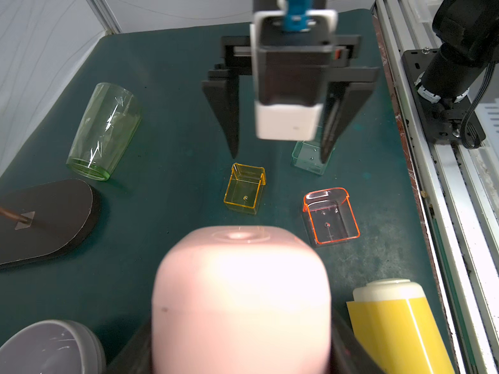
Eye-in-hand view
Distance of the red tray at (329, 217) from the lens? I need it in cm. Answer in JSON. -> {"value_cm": 28.8}
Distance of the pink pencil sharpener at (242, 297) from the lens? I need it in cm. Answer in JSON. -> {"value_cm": 6.4}
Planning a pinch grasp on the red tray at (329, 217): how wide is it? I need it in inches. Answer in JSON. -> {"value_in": 2.6}
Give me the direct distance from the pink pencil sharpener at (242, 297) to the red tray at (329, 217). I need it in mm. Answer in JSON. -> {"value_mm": 251}
